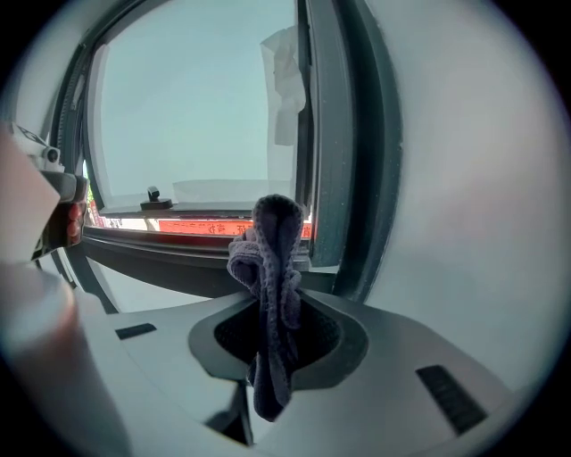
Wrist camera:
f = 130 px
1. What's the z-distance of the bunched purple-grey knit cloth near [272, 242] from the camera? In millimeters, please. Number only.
84
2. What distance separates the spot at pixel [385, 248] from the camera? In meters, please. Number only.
0.106
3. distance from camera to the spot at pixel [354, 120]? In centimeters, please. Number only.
9.3
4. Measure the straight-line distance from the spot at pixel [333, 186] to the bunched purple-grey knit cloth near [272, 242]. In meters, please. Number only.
0.075
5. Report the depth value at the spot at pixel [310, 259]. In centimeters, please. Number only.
14.7
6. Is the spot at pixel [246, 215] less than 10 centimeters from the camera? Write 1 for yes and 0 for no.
0
